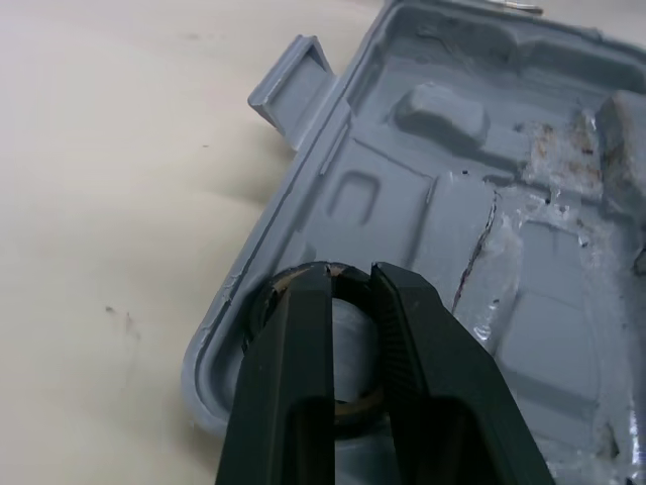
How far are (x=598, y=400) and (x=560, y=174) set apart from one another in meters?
0.08

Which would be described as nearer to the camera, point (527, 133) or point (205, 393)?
point (205, 393)

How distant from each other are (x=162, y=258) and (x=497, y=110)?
146 millimetres

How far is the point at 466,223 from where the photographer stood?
0.12 m

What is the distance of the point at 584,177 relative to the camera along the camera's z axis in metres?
0.14

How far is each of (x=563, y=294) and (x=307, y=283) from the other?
82 mm

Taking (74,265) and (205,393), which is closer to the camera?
(205,393)

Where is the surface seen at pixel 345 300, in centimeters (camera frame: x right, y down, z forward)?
(0.7, 1.5, 10.1)

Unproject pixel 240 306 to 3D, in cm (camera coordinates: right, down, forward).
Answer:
(-1.9, 1.5, 9.7)

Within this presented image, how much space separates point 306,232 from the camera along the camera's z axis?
0.398 feet

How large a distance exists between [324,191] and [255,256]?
38 mm

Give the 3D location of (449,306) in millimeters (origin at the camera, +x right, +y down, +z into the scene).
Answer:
(33, 16, 100)

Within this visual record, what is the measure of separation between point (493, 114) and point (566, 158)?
35mm

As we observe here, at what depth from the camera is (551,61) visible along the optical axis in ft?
0.57

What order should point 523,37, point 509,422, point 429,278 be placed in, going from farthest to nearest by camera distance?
point 523,37, point 429,278, point 509,422

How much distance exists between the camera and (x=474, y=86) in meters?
0.17

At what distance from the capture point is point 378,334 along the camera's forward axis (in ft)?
0.32

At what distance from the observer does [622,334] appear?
0.11m

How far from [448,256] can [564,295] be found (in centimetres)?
4.0

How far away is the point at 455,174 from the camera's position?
138 mm

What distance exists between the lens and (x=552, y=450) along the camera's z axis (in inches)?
3.76

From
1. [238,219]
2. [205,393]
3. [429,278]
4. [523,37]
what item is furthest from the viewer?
[523,37]
